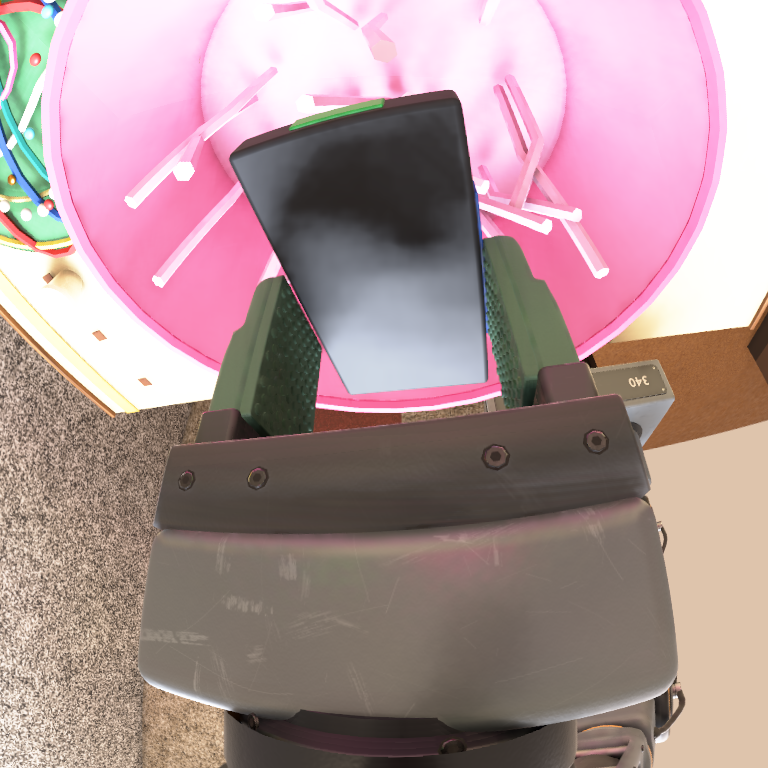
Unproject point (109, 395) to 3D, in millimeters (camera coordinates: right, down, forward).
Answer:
(-600, 25, 711)

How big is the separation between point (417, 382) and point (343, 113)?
0.344 feet

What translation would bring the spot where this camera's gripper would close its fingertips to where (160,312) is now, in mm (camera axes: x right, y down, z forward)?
(-166, -24, 124)

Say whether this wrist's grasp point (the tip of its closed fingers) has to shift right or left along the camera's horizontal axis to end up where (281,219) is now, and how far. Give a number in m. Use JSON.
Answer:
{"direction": "left", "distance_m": 0.031}

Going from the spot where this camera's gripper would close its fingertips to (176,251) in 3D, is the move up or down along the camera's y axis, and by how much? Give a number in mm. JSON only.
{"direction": "up", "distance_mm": 58}

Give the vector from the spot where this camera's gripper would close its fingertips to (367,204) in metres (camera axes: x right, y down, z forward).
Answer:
(-0.007, -0.018, -0.033)

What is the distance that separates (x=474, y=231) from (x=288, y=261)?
0.055 meters

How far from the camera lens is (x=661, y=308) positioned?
0.523 meters

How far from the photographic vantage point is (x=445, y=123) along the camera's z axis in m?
0.076

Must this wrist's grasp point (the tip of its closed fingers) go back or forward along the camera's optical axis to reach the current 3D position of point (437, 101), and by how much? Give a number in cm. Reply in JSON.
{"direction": "back", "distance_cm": 5.6}

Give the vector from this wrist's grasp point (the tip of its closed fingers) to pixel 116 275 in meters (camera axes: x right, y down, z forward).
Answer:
(-0.182, -0.044, 0.085)

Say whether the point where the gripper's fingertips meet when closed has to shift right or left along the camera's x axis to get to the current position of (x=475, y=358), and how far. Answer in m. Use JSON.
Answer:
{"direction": "right", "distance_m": 0.031}

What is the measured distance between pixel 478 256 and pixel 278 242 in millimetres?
58

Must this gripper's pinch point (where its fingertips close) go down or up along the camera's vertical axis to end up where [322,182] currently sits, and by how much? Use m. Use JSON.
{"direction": "up", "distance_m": 0.023}

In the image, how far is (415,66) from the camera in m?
0.274

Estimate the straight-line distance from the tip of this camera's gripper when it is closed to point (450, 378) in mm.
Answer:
44

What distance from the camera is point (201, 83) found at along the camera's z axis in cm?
26.9

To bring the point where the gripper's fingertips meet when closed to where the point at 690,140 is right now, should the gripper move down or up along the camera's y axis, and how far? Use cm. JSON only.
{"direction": "up", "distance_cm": 11.2}

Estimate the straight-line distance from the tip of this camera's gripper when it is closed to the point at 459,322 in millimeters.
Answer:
24

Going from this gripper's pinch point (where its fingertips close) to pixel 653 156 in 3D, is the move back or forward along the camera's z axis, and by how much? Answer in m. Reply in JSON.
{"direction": "forward", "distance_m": 0.061}
